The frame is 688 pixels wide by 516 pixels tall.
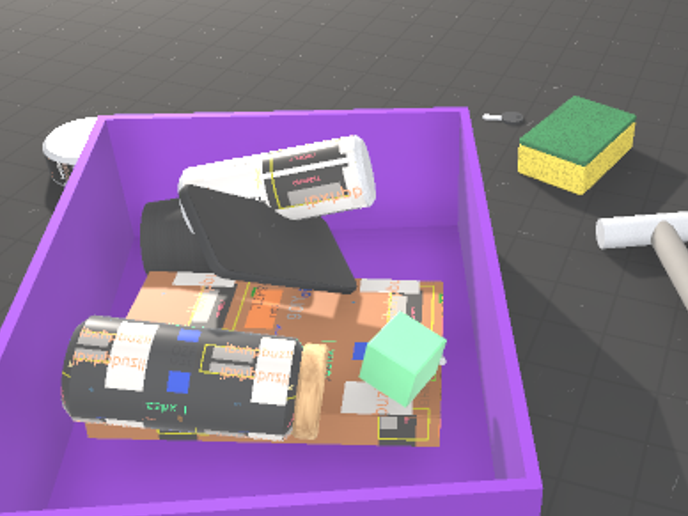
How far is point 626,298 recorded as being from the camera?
2.442ft

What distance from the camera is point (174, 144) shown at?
2.595 feet

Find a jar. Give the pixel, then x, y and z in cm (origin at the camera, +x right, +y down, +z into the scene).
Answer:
[194, 380], at (-8.2, 6.9, 53.7)

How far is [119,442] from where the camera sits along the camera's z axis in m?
0.658

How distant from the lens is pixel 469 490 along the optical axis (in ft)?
1.497

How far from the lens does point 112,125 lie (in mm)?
781

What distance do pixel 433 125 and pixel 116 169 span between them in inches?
10.44

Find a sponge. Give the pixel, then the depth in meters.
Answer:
(577,144), 0.870 meters

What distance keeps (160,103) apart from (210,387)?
22.96 inches

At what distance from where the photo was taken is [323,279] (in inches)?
26.25

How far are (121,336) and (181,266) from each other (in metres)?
0.194

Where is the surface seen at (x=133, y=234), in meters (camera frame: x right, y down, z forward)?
(-0.181, -0.020, 0.848)

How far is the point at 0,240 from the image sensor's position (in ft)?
2.827

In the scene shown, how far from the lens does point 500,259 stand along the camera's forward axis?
797 millimetres

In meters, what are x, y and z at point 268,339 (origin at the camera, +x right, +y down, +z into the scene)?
(-0.043, 0.048, 0.557)
